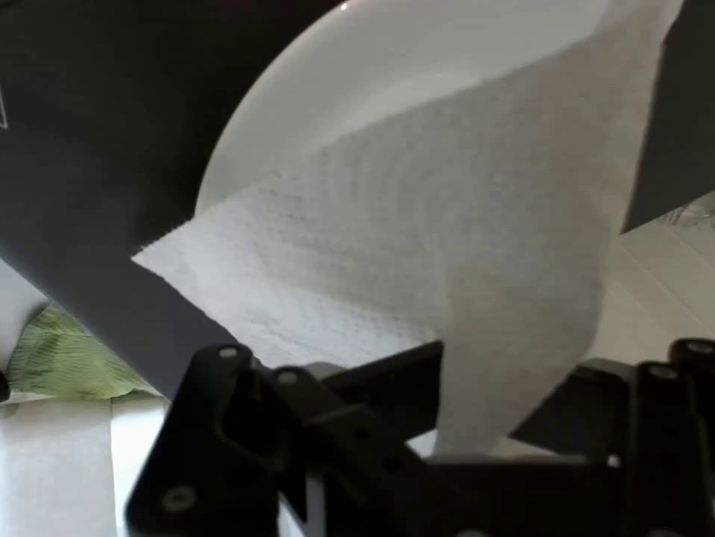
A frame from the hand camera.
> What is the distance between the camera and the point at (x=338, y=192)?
It's about 15.0 centimeters away.
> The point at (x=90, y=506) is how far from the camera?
Somewhere near 45.7 centimeters.
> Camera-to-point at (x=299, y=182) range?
The point at (x=299, y=182) sits about 15.1 centimeters away.
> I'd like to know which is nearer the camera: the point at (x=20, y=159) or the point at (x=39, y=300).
The point at (x=20, y=159), by the look of it.
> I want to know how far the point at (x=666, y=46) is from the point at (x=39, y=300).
The distance is about 45.0 centimeters.
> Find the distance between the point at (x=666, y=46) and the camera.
The point at (x=666, y=46) sits about 21.0 centimeters away.
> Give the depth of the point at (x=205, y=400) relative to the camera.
I'd say 10.9 centimeters.
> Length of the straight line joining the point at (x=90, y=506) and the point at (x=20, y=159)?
They're about 40.9 centimeters apart.
